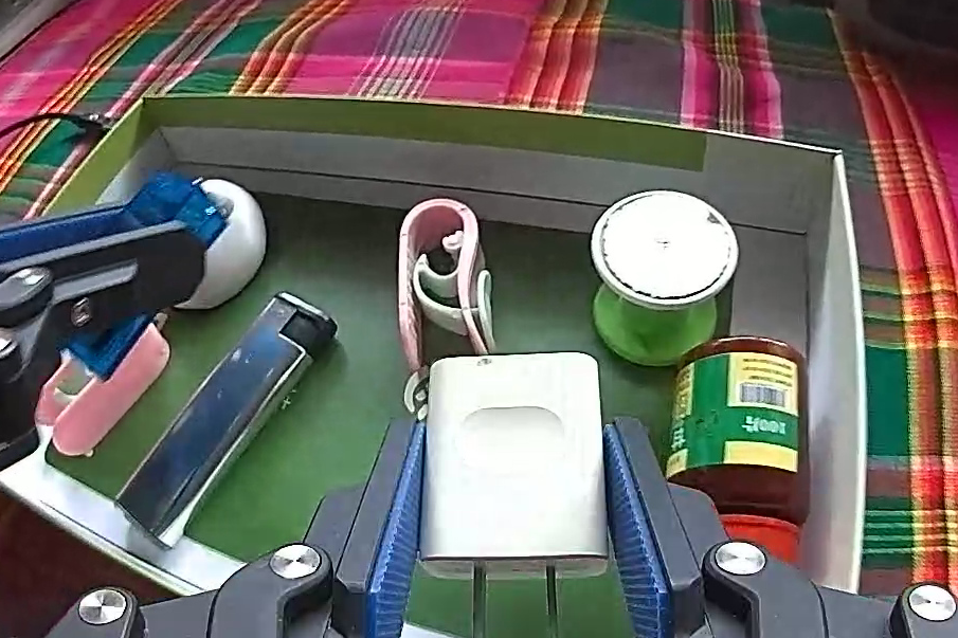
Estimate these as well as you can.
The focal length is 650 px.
(1) Quick one: the green spool narrower than 0.05 m?
Solution: Yes
(2) State which way the lighter must move sideways for it to be horizontally centred in the photo.
Solution: right
(3) Look at the white plug adapter: is the red-capped jar to its left or its right in the photo?
Solution: right
(4) Seen from the wrist camera, is moving the lighter toward the green spool a move to the right or to the left?
Solution: right
(5) Which is it in the photo: is the white plug adapter to the left or to the right of the pink clip?
Solution: right
